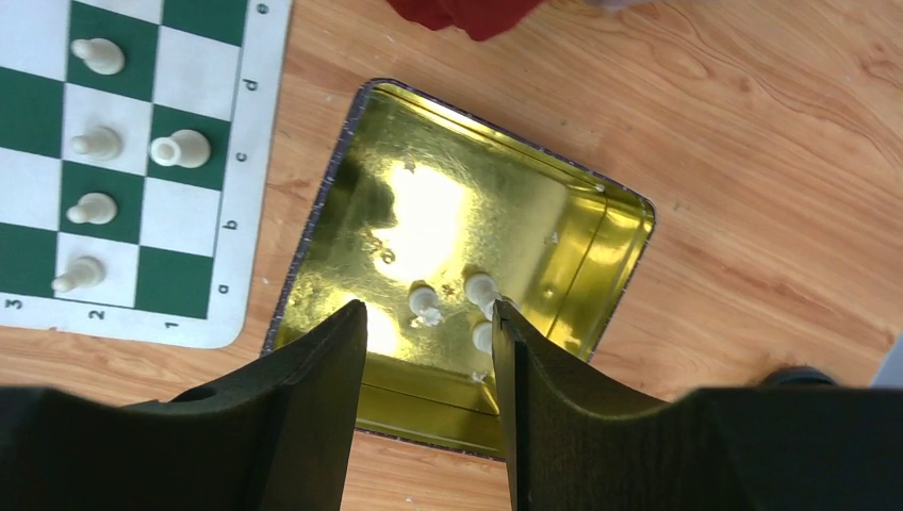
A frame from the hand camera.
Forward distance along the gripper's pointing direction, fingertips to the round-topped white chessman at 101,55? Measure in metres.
About 0.123 m, forward only.
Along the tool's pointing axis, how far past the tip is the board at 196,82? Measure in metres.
That'd be 0.131 m.
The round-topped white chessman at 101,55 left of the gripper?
yep
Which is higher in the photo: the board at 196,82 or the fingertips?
In the photo, the board at 196,82 appears higher than the fingertips.
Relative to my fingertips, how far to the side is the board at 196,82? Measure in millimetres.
For the board at 196,82: 121 mm left.
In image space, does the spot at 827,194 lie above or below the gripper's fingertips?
The spot at 827,194 appears above the gripper's fingertips in the image.
